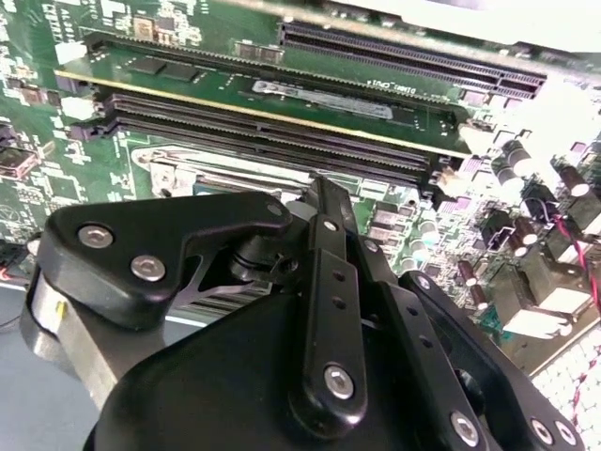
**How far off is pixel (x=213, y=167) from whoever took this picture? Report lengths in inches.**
7 in

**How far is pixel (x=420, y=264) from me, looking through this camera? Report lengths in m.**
0.20 m

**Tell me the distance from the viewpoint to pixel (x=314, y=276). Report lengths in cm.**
9 cm

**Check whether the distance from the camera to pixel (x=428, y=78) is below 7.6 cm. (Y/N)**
N

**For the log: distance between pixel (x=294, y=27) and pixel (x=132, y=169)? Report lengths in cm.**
10 cm

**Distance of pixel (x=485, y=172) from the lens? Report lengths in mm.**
156 mm

